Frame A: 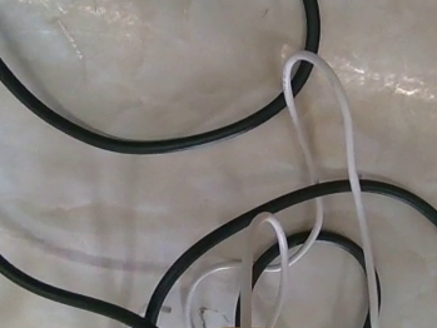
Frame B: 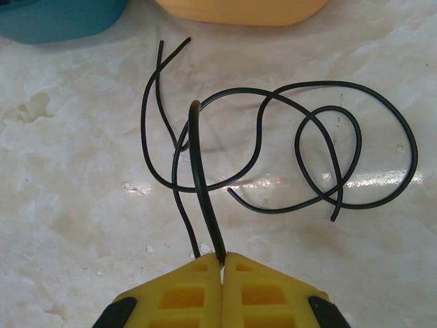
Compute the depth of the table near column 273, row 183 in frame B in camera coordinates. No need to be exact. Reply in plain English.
The depth is 19cm.

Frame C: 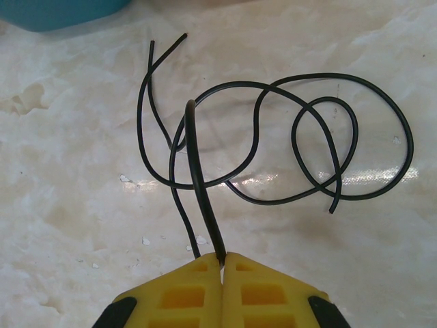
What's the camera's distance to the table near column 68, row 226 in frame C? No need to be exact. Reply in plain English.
Its depth is about 24cm.

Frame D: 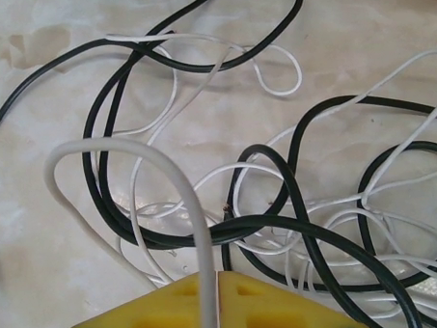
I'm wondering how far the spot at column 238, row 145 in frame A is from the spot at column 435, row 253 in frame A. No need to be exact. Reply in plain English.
That's roughly 6cm.

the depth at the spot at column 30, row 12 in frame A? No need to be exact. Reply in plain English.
Maybe 12cm.

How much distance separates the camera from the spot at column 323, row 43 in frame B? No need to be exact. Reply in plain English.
19cm.

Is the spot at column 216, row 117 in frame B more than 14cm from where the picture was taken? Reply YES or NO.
YES.

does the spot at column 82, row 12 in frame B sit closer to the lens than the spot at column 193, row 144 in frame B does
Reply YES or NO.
NO.

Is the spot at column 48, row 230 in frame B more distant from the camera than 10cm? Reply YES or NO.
YES.

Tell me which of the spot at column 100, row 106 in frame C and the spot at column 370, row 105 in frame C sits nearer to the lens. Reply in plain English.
The spot at column 370, row 105 in frame C is nearer.

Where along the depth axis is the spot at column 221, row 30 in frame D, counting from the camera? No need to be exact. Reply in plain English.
About 18cm.

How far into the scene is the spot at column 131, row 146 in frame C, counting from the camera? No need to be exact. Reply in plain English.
22cm or so.

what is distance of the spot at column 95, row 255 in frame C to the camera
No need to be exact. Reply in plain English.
Estimated at 23cm.

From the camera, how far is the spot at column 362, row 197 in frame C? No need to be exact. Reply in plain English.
Close to 17cm.

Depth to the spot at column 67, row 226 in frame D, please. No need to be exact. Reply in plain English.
18cm.

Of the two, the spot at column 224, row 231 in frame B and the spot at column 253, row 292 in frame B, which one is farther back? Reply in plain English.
Probably the spot at column 224, row 231 in frame B.

